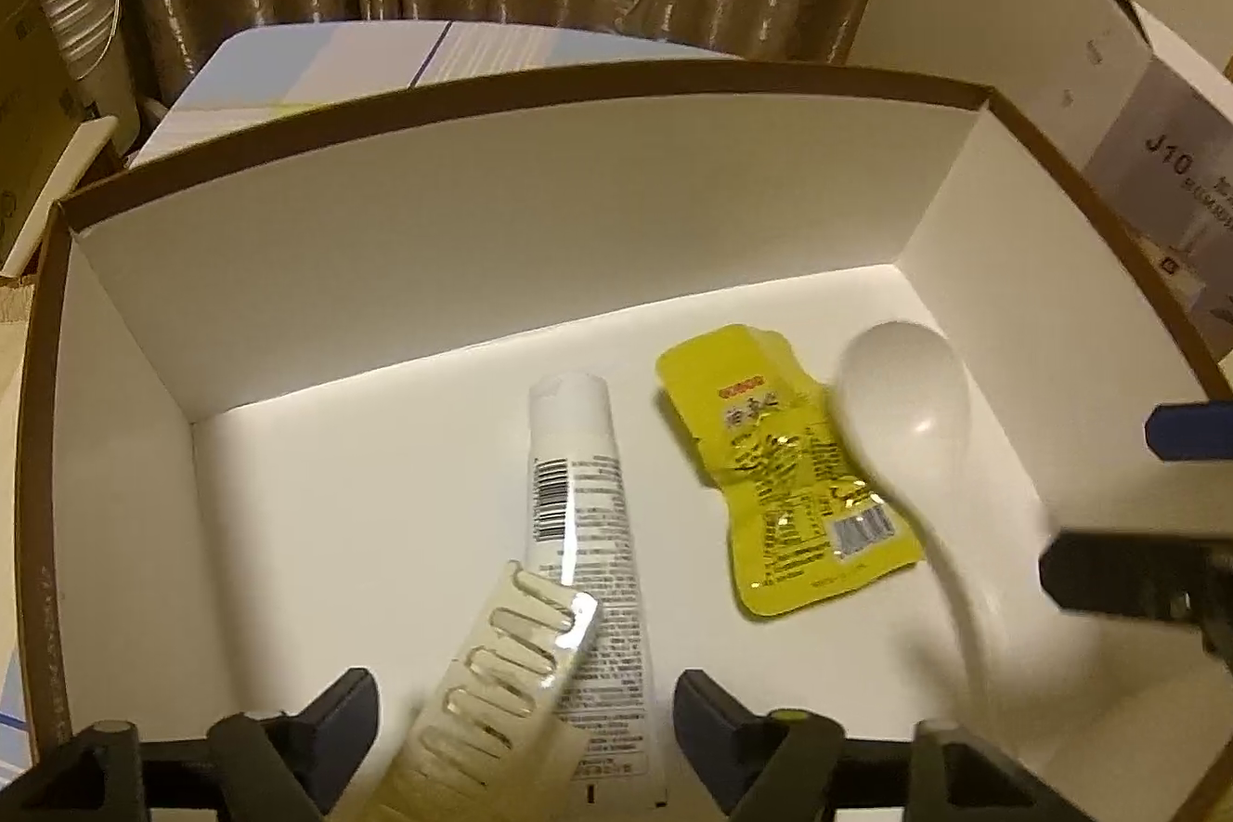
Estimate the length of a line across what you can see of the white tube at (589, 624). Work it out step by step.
True span ~ 14.1 cm
Endpoints: (552, 377), (617, 810)
Span in pixels = sqrt((617 - 552)**2 + (810 - 377)**2) = 438 px
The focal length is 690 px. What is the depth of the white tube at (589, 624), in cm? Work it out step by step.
Distance = focal length * true span / span in pixels = 690 * 14.1 / 438 = 22.2 cm
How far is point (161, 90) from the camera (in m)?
1.156
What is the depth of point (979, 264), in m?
0.249
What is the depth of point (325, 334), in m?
0.230
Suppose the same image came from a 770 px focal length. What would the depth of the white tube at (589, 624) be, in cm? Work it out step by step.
Distance = focal length * true span / span in pixels = 770 * 14.1 / 438 = 24.8 cm
